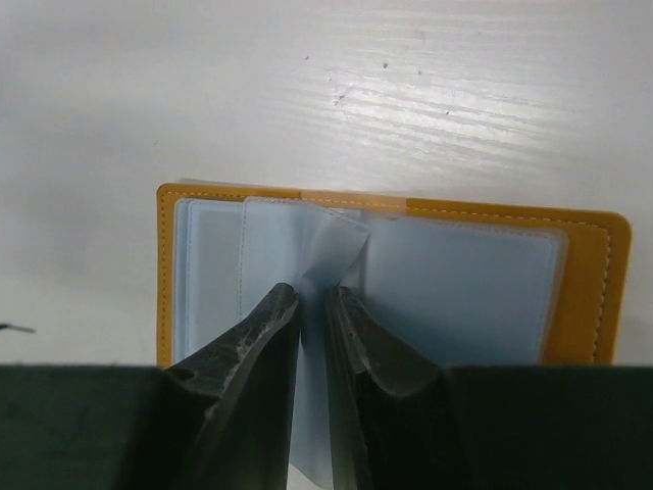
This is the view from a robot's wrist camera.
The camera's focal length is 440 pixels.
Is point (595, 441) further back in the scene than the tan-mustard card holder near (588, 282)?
No.

